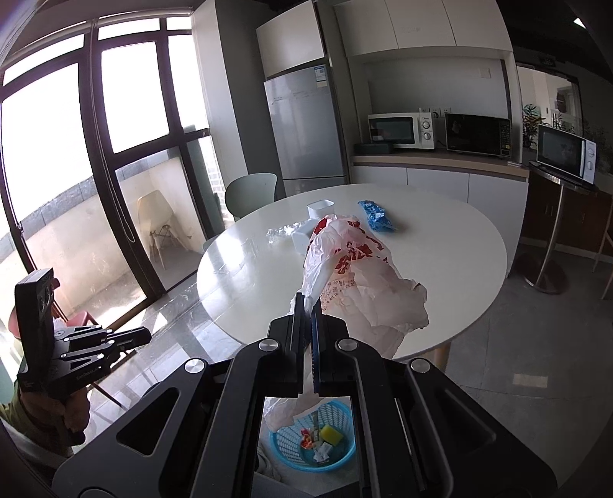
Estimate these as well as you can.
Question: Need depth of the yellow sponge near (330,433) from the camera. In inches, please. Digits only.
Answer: 25.5

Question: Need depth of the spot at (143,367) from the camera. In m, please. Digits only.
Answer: 1.045

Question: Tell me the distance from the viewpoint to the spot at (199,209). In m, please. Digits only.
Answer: 1.895

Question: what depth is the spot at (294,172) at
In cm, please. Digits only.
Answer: 164.7

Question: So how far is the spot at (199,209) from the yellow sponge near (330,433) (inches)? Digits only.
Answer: 73.9

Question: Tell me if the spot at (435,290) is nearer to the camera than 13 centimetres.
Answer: no

